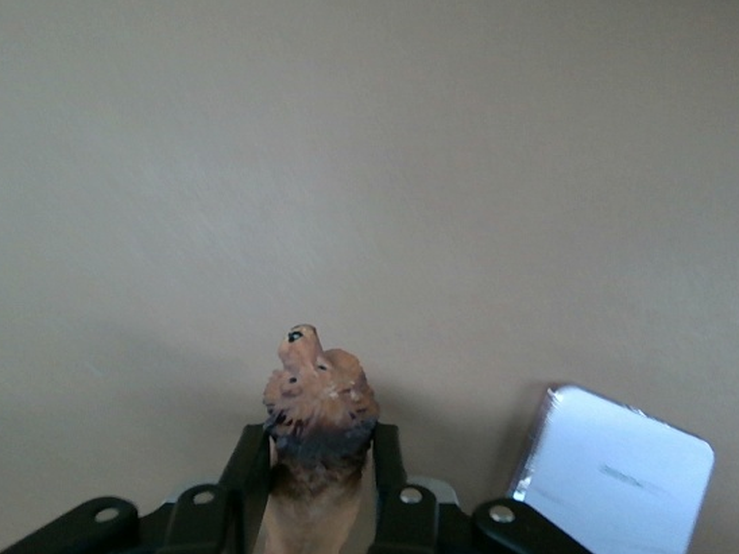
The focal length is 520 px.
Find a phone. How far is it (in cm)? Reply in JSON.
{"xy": [610, 472], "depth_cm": 22.9}
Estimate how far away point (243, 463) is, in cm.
13.6
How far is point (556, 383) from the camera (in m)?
0.24
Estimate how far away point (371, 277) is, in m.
0.24
